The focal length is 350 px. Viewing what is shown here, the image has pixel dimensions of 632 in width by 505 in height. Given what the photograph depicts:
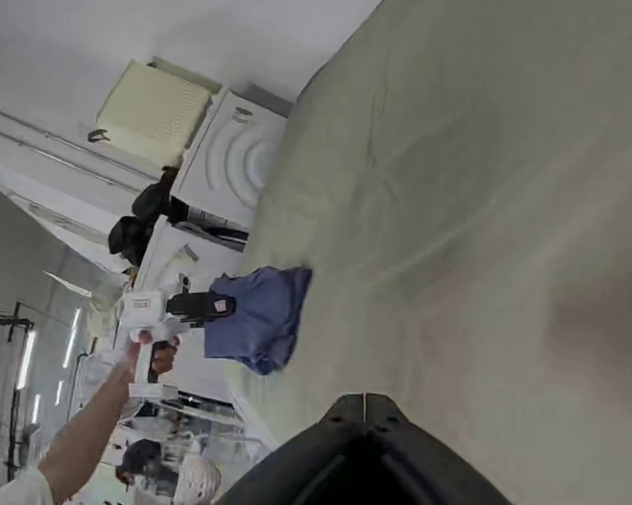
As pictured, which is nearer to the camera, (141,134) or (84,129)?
(141,134)

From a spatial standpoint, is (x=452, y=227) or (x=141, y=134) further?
(x=141, y=134)

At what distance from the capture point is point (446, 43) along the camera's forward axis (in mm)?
365

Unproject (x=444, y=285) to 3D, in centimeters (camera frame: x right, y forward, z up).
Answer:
(9.2, 24.3, -2.4)

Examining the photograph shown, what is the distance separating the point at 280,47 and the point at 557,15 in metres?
1.311

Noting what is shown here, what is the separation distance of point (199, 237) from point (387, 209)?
105.4cm

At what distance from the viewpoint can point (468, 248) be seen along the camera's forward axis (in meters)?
0.231

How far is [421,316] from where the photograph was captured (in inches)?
10.08

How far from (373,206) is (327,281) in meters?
0.114

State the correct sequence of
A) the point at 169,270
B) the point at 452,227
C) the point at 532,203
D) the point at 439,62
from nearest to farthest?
the point at 532,203 < the point at 452,227 < the point at 439,62 < the point at 169,270

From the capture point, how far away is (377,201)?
389mm

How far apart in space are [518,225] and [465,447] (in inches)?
5.56

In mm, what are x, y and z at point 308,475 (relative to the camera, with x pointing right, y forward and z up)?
(-3, 70, -50)

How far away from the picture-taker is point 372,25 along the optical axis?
82.1 cm

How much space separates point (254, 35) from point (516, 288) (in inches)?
57.15

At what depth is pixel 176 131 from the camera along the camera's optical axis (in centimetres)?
145.8

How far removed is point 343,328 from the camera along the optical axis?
364 millimetres

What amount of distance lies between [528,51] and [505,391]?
261 millimetres

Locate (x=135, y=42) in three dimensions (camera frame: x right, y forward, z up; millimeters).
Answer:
(-923, 1401, 1003)

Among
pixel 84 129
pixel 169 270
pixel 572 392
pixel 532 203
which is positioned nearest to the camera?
pixel 572 392

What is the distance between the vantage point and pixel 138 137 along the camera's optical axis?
1406 mm

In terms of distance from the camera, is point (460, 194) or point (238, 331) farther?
point (238, 331)

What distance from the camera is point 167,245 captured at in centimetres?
123.1
